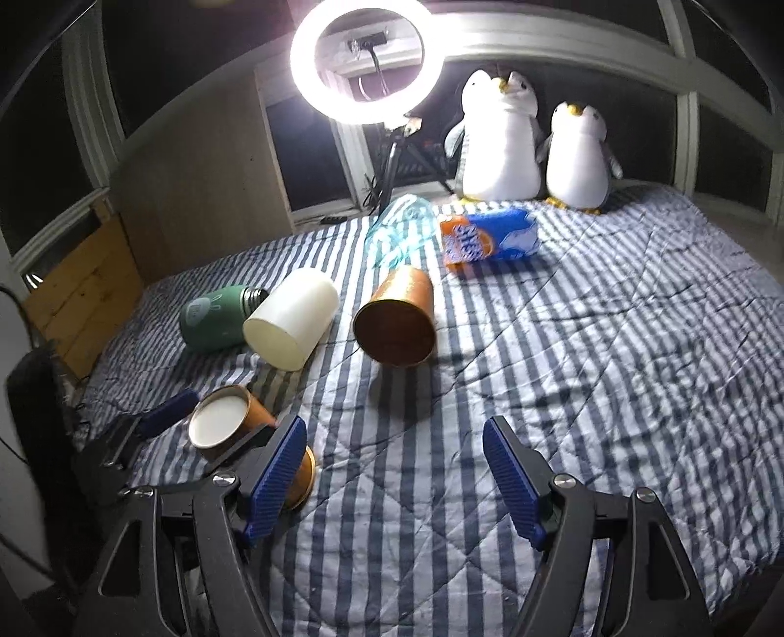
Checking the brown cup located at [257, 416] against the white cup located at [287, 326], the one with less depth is the brown cup.
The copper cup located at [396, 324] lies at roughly 28 centimeters from the camera.
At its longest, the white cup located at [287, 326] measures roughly 12 centimeters.
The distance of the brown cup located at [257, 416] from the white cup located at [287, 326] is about 12 centimeters.
